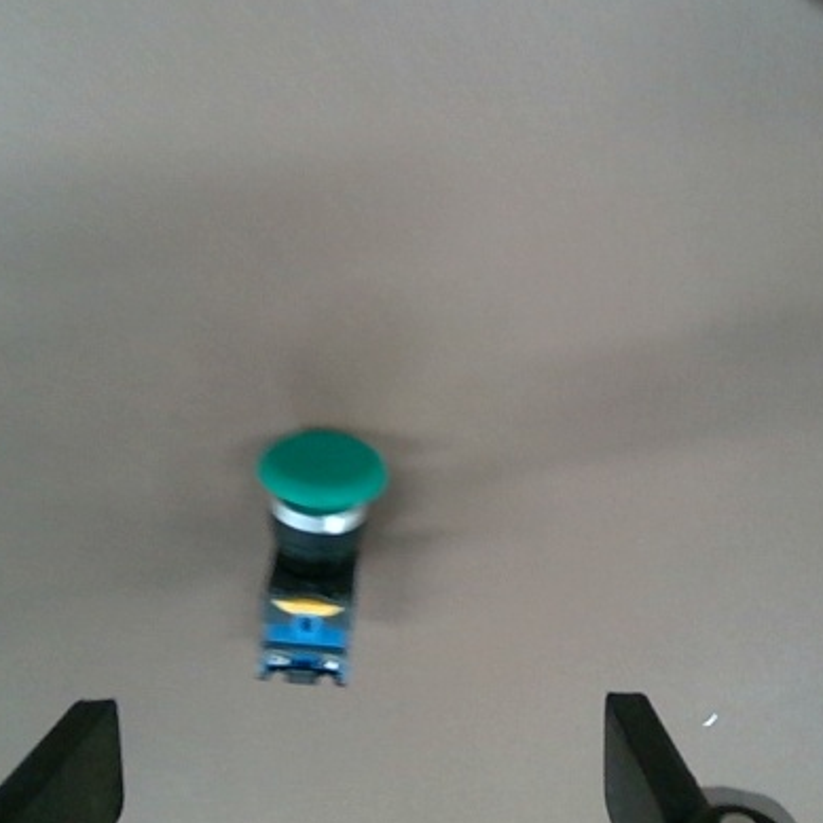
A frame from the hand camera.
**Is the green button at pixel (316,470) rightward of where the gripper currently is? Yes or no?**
No.

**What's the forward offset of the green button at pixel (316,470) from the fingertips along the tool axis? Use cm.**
Approximately 8.4 cm.

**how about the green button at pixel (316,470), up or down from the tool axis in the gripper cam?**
Up.

